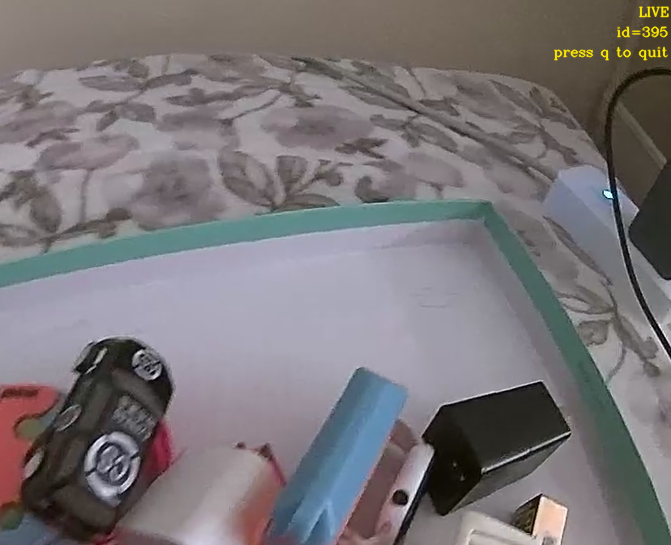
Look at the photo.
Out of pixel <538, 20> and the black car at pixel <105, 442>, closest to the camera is the black car at pixel <105, 442>.
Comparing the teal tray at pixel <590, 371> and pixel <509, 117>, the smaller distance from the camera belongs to the teal tray at pixel <590, 371>.
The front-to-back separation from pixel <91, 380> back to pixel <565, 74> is 38.3 cm.
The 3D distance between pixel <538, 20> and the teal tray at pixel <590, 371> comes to 41.7 cm.
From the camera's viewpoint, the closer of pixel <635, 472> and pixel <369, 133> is pixel <635, 472>.
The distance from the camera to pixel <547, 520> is 18.9 cm.
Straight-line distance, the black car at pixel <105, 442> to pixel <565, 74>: 58.4 cm.
